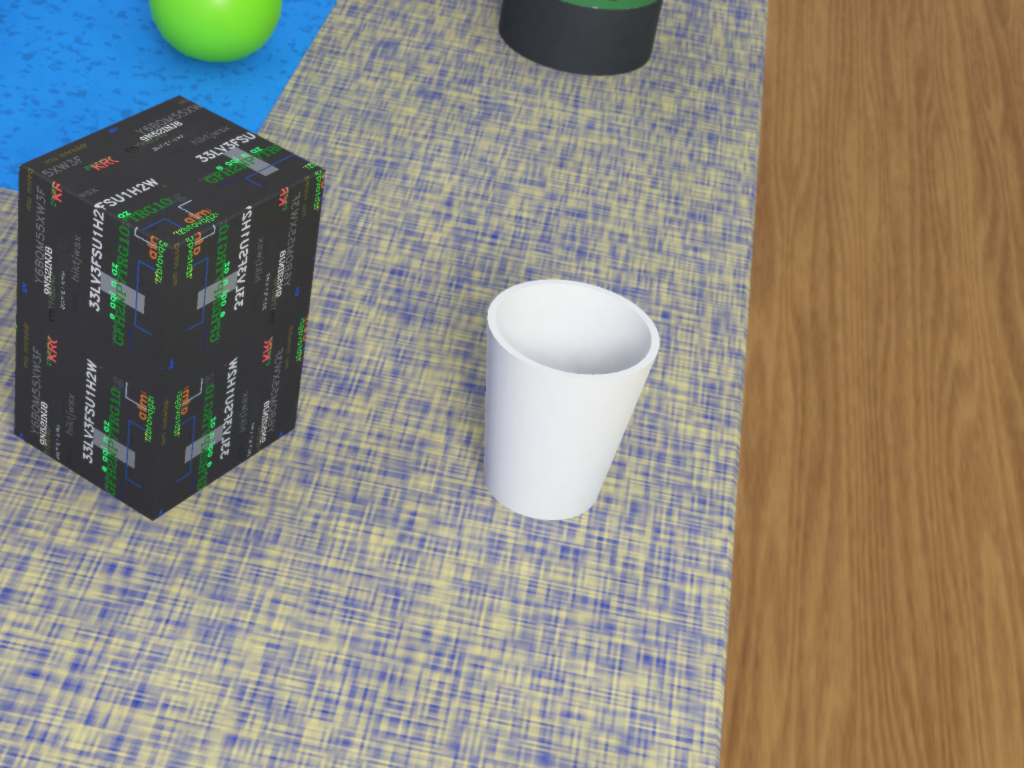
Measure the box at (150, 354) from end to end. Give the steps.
Actual size ≈ 15.5 cm
Edge pixels: (132, 508), (181, 96)
Size in pixels = √((181 − 132)² + (508 − 96)²) = 415 px
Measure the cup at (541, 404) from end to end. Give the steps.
Actual size ≈ 9.2 cm
Edge pixels: (501, 503), (591, 285)
Size in pixels = √((591 − 501)² + (503 − 285)²) = 236 px
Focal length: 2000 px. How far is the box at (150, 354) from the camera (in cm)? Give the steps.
Depth = focal length × actual size ÷ size in pixels = 2000 × 15.5 ÷ 415 = 74.7 cm
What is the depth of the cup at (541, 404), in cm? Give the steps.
Depth = focal length × actual size ÷ size in pixels = 2000 × 9.2 ÷ 236 = 78.0 cm
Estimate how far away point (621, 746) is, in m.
0.685
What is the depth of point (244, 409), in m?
0.759
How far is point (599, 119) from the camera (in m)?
1.057
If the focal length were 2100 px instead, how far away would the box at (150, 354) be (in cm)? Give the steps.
Depth = focal length × actual size ÷ size in pixels = 2100 × 15.5 ÷ 415 = 78.4 cm
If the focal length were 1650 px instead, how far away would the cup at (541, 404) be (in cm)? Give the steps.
Depth = focal length × actual size ÷ size in pixels = 1650 × 9.2 ÷ 236 = 64.3 cm
